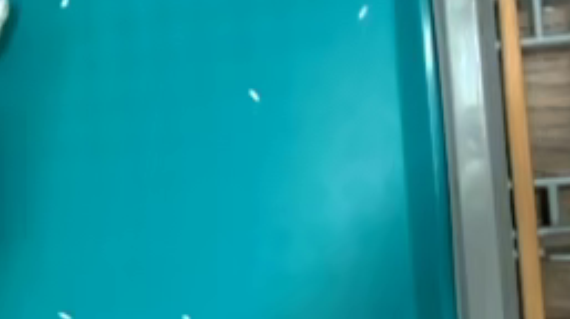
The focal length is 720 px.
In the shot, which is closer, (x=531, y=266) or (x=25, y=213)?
(x=531, y=266)

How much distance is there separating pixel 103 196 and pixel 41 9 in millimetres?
89

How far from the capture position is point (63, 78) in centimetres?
32.9

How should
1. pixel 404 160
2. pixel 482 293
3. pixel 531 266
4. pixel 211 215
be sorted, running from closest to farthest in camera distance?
pixel 482 293 → pixel 531 266 → pixel 404 160 → pixel 211 215

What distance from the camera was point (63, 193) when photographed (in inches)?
12.96

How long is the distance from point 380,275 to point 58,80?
0.549 feet

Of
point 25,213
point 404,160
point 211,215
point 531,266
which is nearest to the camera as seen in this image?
point 531,266

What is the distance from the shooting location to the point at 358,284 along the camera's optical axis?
11.63 inches

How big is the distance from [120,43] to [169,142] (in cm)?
5.0

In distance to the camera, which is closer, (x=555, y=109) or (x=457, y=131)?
(x=457, y=131)

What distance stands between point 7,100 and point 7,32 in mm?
31

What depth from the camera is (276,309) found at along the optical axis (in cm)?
30.4

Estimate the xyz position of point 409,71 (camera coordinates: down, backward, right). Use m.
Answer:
(-0.035, -0.288, 0.050)

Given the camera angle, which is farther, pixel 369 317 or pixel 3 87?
pixel 3 87

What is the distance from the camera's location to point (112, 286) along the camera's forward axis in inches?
12.72

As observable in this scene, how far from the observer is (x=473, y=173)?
18.9 cm

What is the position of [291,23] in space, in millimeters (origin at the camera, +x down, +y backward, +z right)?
(-57, -302, 3)

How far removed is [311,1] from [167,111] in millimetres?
78

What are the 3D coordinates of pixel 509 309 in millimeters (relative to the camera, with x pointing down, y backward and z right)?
(41, -195, 62)

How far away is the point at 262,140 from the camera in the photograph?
30.5 centimetres

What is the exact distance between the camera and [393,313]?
292 millimetres

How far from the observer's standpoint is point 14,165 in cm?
33.6
